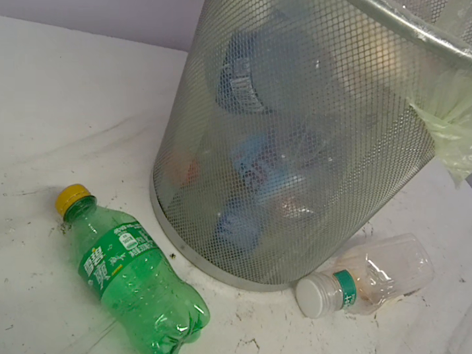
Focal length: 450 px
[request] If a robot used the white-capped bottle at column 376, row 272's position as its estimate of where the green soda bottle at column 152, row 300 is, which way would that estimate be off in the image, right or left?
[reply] Right
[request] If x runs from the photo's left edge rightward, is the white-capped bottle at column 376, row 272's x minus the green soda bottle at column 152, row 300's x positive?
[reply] Yes
